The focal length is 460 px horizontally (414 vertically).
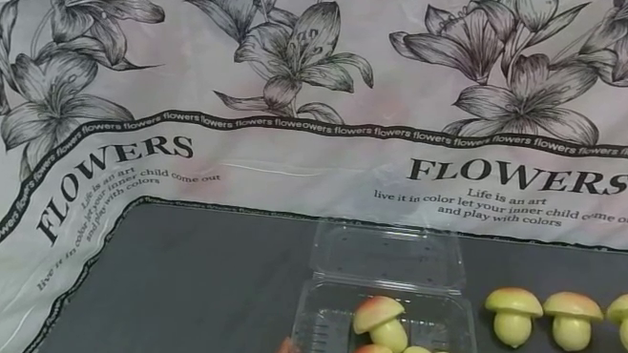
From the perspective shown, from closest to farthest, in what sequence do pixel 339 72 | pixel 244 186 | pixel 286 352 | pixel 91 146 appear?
pixel 286 352
pixel 339 72
pixel 91 146
pixel 244 186

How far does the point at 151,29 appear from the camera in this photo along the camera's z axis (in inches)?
21.21

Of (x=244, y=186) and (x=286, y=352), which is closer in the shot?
(x=286, y=352)

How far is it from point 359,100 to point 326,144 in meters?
0.097

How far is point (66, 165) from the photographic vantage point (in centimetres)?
60.2

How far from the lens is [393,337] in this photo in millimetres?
557

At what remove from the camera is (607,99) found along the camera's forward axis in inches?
21.90

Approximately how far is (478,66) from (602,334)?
1.319 ft

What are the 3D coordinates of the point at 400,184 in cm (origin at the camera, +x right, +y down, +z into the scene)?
(12.9, 1.4, 69.2)

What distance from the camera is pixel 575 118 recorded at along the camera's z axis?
58.2 centimetres

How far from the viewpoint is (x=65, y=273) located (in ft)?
2.010

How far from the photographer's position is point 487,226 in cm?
71.1

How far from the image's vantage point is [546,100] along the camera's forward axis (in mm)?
578

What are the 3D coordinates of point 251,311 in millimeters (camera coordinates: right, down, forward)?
(-83, 198, 618)

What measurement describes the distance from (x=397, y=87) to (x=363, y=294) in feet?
0.981

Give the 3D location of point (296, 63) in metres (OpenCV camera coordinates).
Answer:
(-0.022, -0.157, 0.578)

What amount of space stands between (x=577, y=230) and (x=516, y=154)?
0.595ft

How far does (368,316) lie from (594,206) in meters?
0.377

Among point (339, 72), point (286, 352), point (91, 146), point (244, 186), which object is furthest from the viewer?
point (244, 186)

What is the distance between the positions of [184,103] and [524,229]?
0.541 meters

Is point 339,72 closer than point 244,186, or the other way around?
point 339,72

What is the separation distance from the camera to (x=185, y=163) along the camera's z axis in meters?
0.721
